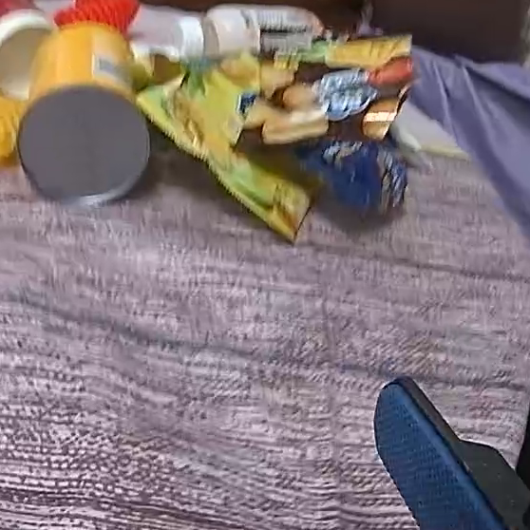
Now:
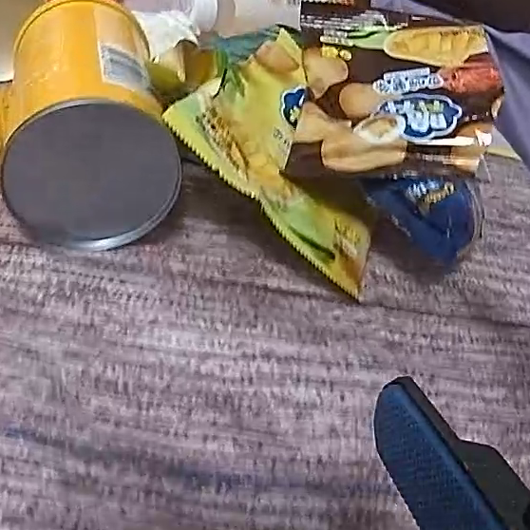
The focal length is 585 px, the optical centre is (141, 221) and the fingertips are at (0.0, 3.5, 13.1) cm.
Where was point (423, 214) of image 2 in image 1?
[339, 169]
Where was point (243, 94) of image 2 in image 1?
[204, 91]
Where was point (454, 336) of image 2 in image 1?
[376, 269]
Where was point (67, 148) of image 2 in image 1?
[63, 121]
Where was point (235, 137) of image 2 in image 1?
[192, 117]
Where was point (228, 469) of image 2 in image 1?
[171, 336]
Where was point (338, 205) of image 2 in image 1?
[280, 175]
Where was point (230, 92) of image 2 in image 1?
[192, 88]
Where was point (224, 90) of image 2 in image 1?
[186, 86]
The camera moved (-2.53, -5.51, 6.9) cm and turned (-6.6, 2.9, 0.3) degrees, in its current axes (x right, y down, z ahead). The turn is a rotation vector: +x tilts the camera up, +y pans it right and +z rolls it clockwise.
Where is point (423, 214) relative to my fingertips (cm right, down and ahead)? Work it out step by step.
In image 1: (339, 169)
Lens distortion: too large to triangulate
Depth ≈ 20.7 cm
Right of the camera ≈ 10.9 cm
Down from the camera ≈ -0.3 cm
Offset = (right, down, depth) - fingertips = (10.9, -0.3, 20.7) - (0.0, 3.5, 13.1) = (10.9, -3.8, 7.6) cm
Between the fingers? no
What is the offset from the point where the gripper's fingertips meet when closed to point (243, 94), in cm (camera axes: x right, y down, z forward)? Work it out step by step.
In image 1: (204, 91)
Lens distortion: small
Corrected for the turn = (204, 91) rotated by (6.6, -2.9, -0.3) degrees = (175, 19)
Disparity in y = 19 - 94 = -75 px
Pixels from centre = 19 - 221 = -202 px
Depth = (focal length × move down - pixels from centre × move ahead) / disparity = (585 × (-5.51) - (-202) × 6.9) / (-75) = (-3223.35 - (-1393.8)) / (-75) = -1829.55 / (-75) = 24.4 cm
Right of the camera ≈ 4.4 cm
Down from the camera ≈ -5.4 cm
Offset = (right, down, depth) - fingertips = (4.4, -5.4, 24.4) - (0.0, 3.5, 13.1) = (4.4, -8.9, 11.3) cm
Between the fingers? no
